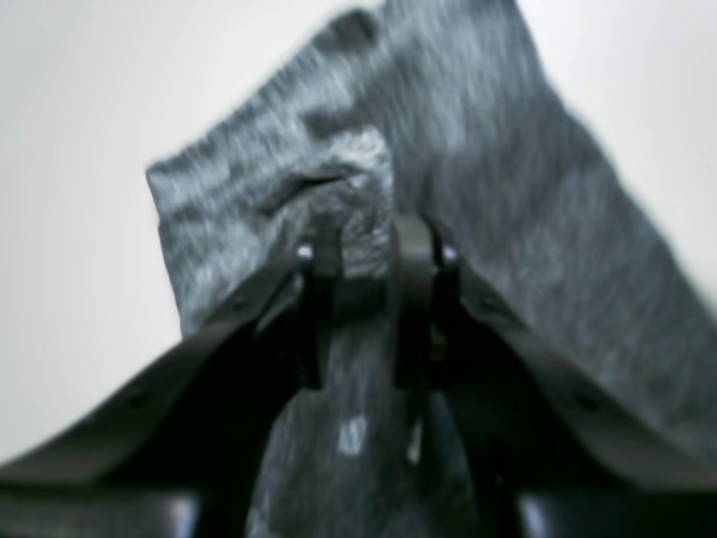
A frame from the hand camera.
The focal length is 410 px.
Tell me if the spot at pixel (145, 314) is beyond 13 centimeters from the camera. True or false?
True.
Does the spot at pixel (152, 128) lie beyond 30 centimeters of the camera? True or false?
False.
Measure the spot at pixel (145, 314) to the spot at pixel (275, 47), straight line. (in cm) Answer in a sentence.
The distance is about 14.4 centimeters.
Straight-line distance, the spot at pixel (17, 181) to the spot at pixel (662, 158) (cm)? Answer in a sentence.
It's about 32.2 centimeters.
